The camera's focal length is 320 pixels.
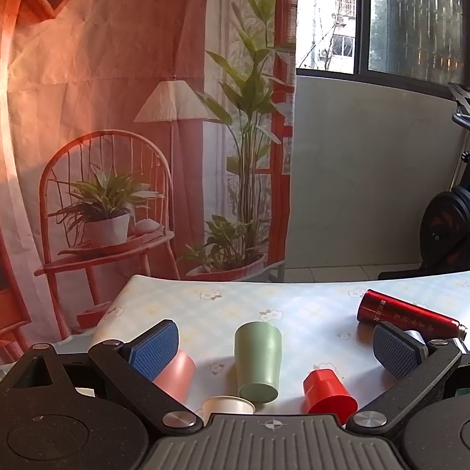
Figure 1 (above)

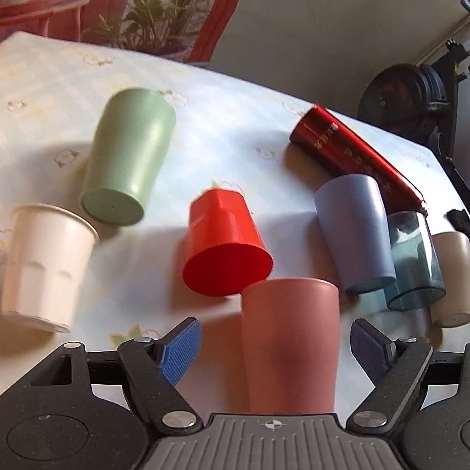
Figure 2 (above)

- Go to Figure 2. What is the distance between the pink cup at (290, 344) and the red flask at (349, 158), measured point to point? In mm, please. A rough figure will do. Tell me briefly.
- Around 265 mm.
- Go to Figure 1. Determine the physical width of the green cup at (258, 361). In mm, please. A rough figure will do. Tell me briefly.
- Around 61 mm, I'd say.
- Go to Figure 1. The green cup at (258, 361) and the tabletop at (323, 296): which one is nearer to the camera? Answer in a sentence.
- That's the green cup.
